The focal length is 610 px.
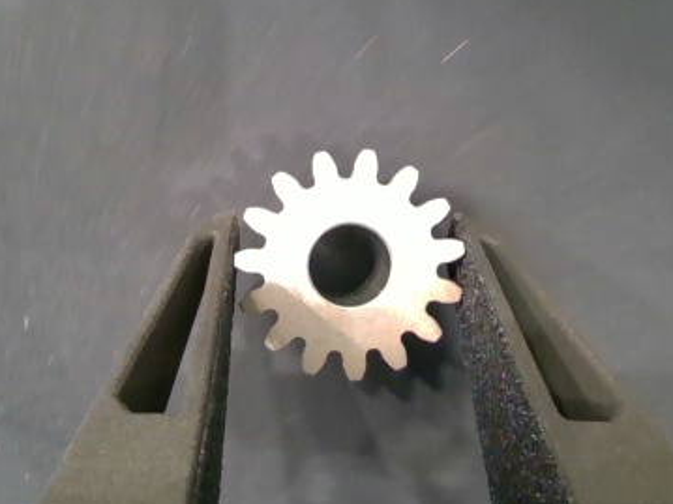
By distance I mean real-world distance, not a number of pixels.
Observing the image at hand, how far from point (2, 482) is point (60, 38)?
107 mm

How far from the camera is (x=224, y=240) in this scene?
0.11 metres

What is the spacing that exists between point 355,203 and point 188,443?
5.7 cm

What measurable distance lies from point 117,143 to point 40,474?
0.08m

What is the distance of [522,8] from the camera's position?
5.73 inches

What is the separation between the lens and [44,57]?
0.14 m

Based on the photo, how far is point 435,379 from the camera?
0.15 m

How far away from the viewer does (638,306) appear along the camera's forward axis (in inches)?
5.96

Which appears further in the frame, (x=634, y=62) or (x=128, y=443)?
(x=634, y=62)

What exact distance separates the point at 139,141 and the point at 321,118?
4.3 centimetres

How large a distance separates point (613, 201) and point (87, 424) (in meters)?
0.13

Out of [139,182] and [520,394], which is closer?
[520,394]

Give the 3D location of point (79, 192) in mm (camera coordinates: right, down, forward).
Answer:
(-61, -14, 139)

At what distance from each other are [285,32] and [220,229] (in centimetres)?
5.4

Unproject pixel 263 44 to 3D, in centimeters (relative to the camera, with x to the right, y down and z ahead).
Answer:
(-1.7, -4.9, 14.1)

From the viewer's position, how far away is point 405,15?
14.3cm

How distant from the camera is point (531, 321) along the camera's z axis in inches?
3.88

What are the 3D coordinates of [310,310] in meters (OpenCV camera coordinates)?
(-0.005, 0.011, 0.111)

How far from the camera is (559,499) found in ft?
0.24

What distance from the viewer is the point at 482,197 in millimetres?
147
